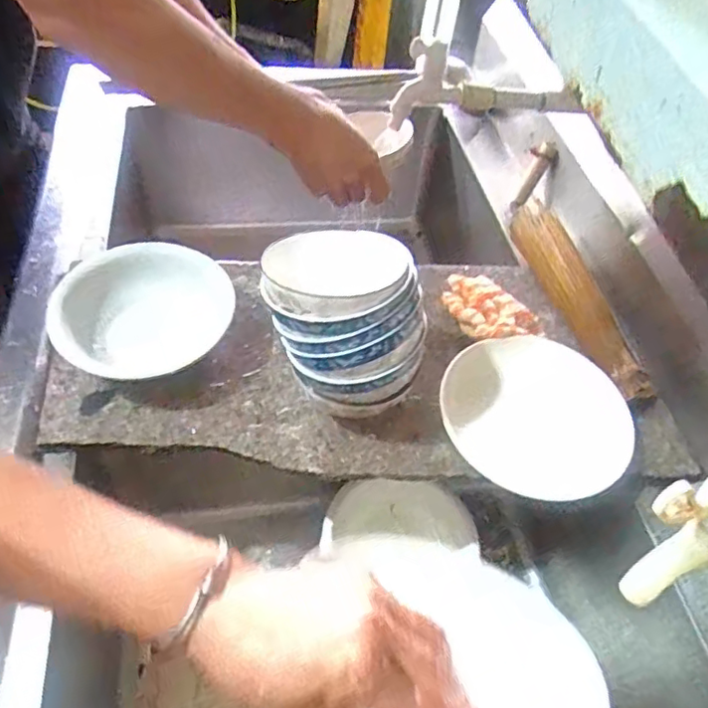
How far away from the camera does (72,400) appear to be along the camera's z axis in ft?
1.818

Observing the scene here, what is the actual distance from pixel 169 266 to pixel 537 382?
38.5 cm

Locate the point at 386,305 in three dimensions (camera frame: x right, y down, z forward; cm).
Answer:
(2.4, -3.5, 45.2)

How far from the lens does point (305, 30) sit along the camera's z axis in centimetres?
206.6

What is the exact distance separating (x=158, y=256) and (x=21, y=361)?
164mm

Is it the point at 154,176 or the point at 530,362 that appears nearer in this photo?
the point at 530,362

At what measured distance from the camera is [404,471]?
542mm

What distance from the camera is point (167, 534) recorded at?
0.296 m

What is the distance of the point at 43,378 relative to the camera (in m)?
0.570

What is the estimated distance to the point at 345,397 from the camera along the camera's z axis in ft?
1.632

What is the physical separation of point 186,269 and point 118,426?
18.2 cm

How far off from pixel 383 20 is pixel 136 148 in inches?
42.10

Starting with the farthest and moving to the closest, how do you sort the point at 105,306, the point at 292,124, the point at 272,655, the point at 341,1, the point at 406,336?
the point at 341,1
the point at 292,124
the point at 105,306
the point at 406,336
the point at 272,655

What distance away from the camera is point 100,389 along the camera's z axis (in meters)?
0.563

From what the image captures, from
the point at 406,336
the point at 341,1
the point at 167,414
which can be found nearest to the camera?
the point at 406,336

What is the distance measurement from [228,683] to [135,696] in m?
0.442

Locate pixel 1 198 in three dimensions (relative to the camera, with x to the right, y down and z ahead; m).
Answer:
(-0.428, -0.189, 0.746)

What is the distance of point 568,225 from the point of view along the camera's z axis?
79.6 centimetres

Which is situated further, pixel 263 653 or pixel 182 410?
pixel 182 410

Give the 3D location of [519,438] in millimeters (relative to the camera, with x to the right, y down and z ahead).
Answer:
(152, 77, 564)

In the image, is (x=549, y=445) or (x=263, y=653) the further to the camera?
(x=549, y=445)

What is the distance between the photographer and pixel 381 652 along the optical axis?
26.0 centimetres

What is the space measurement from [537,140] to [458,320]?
34.1cm
